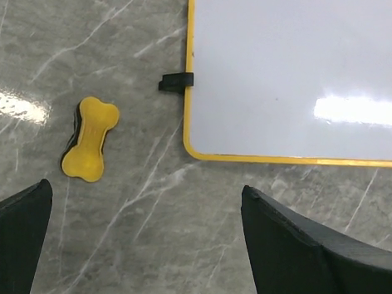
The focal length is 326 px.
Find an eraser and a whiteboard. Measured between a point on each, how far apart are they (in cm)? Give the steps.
Eraser: at (89, 139), depth ≈ 29.1 cm
Whiteboard: at (310, 52), depth ≈ 28.7 cm
Offset in the image plane ≈ 21.1 cm
Depth offset = 29.1 - 28.7 = 0.4 cm
Total distance = √(offset in the image plane² + depth offset²) = √(21.1² + 0.4²) = 21.1 cm
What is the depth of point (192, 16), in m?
0.328
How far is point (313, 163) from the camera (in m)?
0.288
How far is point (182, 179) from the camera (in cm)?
34.8
